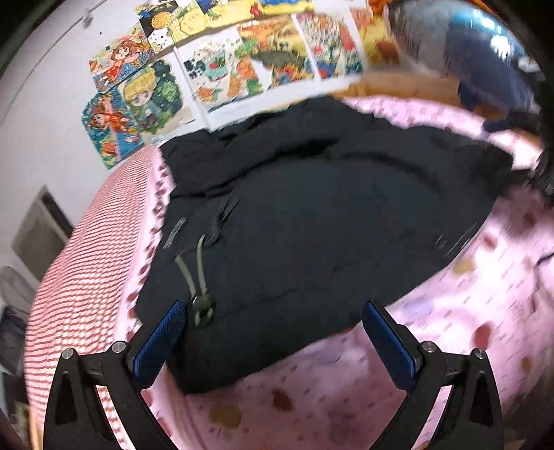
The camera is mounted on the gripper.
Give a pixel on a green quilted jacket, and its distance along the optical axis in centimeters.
I don't see any green quilted jacket in this image.

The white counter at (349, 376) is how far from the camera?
I can't spot any white counter.

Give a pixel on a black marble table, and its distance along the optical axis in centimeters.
I don't see the black marble table anywhere in the frame.

